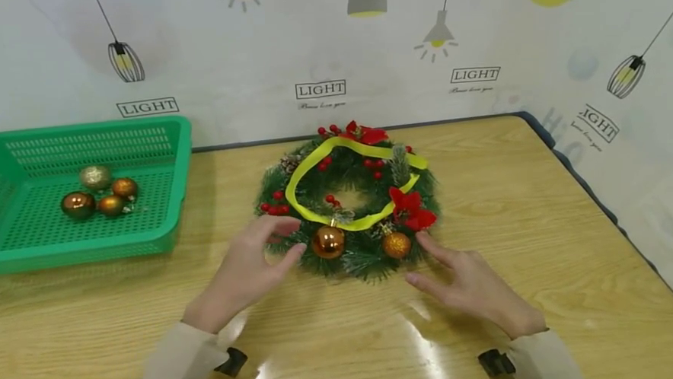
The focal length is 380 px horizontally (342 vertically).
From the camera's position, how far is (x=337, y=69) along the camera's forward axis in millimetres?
651

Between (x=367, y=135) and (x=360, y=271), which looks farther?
(x=367, y=135)

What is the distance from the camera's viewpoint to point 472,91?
734mm

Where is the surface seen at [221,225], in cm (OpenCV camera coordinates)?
(-18.4, 6.3, 61.4)

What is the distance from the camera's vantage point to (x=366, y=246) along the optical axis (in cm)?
54.3

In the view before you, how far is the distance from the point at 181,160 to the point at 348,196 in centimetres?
27.3

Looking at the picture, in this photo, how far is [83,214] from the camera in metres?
0.608

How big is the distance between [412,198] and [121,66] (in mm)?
492

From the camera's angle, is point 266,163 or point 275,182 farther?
point 266,163

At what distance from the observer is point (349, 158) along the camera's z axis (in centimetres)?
65.5

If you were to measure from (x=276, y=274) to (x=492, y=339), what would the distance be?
0.974 ft

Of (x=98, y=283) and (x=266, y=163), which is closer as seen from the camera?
(x=98, y=283)

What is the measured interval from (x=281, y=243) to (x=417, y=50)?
1.405 ft

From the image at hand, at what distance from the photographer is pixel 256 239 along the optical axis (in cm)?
43.2

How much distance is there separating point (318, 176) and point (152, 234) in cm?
25.8

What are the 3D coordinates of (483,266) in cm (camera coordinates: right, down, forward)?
(17.3, 10.0, 45.7)

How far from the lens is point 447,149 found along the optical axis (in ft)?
2.357

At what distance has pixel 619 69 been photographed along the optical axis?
0.551 m

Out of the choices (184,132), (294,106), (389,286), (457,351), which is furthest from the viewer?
(294,106)

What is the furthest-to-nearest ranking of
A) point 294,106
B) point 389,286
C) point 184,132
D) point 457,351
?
1. point 294,106
2. point 184,132
3. point 389,286
4. point 457,351

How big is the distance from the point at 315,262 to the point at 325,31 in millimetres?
397

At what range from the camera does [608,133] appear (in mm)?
598

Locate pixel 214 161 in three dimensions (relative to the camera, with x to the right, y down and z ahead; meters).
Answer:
(-0.226, -0.057, 0.708)
